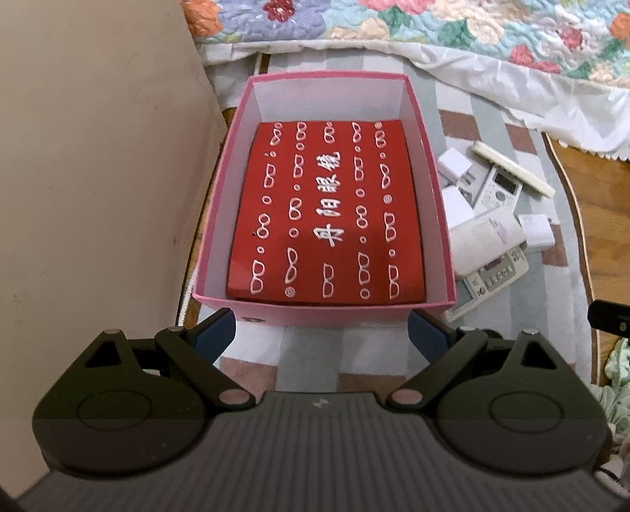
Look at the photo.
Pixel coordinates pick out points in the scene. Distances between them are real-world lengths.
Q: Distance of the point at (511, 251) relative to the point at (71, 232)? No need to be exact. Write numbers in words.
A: Forty-five centimetres.
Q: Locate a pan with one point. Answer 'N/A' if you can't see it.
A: N/A
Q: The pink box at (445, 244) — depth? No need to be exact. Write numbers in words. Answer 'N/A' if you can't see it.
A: Twenty-three centimetres.
